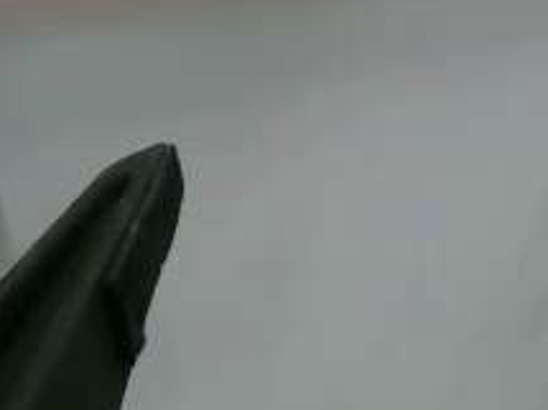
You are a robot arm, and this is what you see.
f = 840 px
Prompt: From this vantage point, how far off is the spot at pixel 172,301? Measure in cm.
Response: 39.6 centimeters

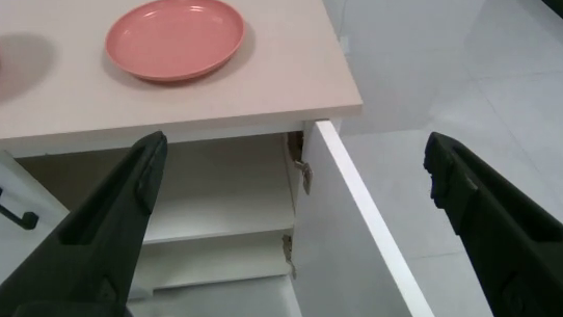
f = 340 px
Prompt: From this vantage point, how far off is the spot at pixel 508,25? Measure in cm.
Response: 174.1 centimeters

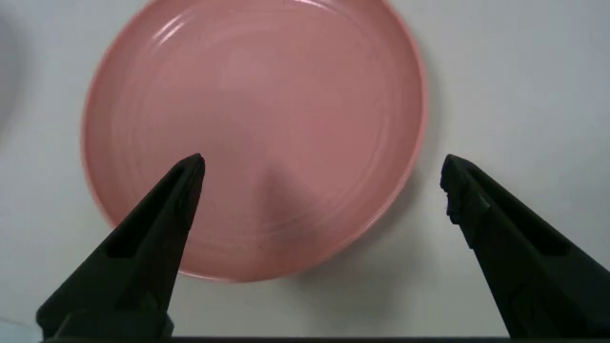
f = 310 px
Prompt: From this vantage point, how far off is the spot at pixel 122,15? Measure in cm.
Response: 19.7 centimeters

